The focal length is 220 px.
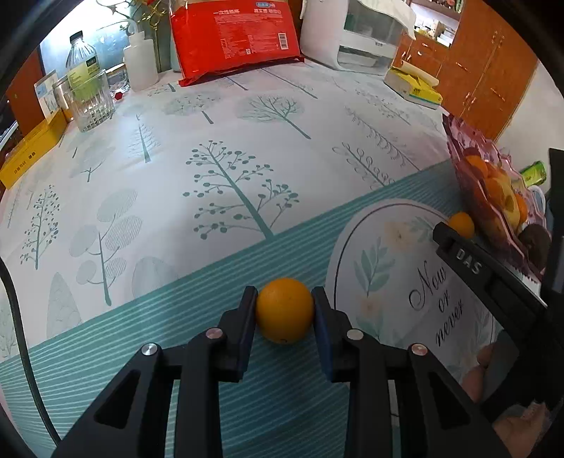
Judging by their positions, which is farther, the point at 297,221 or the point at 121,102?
the point at 121,102

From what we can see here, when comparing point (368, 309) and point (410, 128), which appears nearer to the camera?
point (368, 309)

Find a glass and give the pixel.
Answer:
(90, 102)

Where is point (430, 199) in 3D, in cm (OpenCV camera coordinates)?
(16.6, -4.4, 19.6)

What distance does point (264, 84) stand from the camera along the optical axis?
28.9 cm

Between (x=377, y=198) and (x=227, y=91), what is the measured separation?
0.266 metres

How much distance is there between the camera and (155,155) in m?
0.183

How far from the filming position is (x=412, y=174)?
21.2cm

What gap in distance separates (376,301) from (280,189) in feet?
0.372

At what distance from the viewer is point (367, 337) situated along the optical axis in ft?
0.235

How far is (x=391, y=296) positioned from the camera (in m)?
0.137

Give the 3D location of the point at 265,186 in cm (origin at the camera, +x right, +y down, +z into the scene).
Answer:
(-1.2, -4.2, 17.3)

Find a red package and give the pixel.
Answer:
[234, 33]

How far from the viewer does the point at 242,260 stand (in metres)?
0.140

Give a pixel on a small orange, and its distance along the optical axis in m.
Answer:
[284, 310], 0.096 m

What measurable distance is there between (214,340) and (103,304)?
0.354ft

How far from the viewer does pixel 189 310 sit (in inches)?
4.70

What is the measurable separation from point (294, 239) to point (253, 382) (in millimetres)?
98

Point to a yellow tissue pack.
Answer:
(416, 86)

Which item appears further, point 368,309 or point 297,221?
point 297,221

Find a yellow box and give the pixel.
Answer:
(31, 151)

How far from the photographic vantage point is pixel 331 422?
93 millimetres
